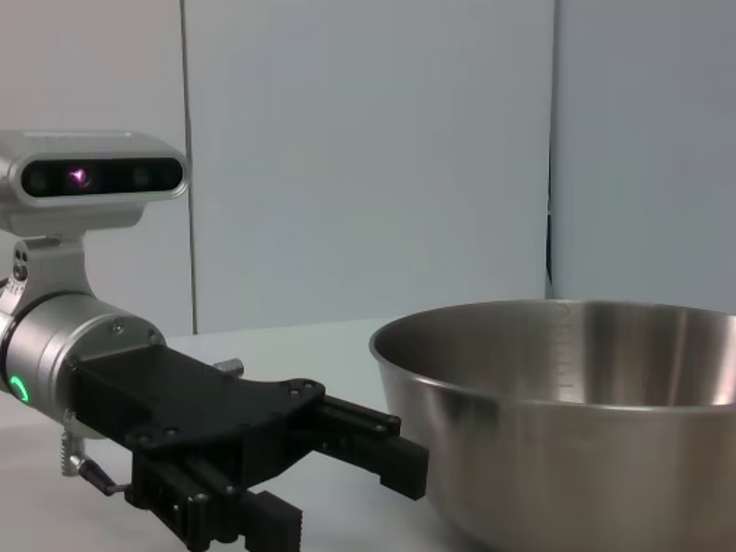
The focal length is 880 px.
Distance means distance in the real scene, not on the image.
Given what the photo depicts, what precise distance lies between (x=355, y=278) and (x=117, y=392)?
24.70 inches

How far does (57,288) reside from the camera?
1.260 ft

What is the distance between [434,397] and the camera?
381 millimetres

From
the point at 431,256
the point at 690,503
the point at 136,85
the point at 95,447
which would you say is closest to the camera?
the point at 690,503

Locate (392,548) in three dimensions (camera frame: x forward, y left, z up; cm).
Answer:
(42.0, -1.1, -12.8)

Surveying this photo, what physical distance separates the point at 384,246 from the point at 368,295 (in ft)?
0.19

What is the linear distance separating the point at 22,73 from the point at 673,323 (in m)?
0.60

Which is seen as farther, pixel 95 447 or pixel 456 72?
pixel 456 72

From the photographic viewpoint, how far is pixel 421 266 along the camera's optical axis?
98.2cm

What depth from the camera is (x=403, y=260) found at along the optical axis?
972mm

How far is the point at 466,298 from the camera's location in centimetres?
101.4

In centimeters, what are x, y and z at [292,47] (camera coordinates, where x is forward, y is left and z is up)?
(88.4, 7.5, 22.9)

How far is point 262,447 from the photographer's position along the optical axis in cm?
32.0

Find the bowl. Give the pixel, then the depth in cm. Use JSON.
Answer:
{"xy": [612, 432], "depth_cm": 33.8}

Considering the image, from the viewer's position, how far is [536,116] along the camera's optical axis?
1.01m

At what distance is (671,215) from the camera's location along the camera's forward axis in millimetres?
844

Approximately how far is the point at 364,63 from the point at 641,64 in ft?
0.92

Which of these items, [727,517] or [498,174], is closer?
[727,517]
